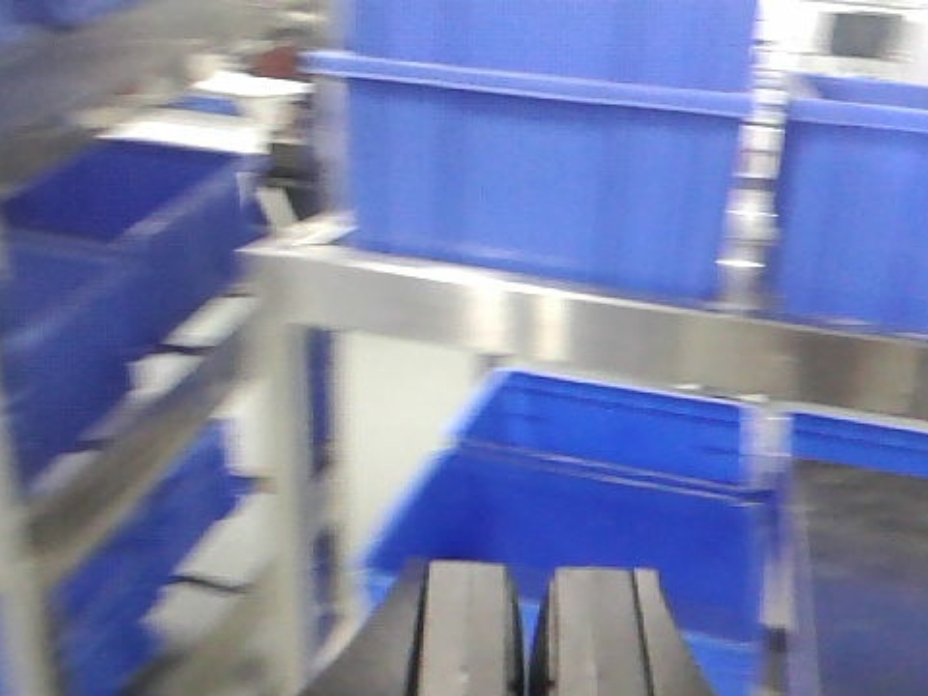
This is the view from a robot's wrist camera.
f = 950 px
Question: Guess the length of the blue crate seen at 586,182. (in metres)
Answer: 0.29 metres

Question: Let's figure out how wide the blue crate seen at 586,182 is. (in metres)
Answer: 0.14 metres

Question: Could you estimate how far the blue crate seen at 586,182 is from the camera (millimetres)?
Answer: 719 millimetres

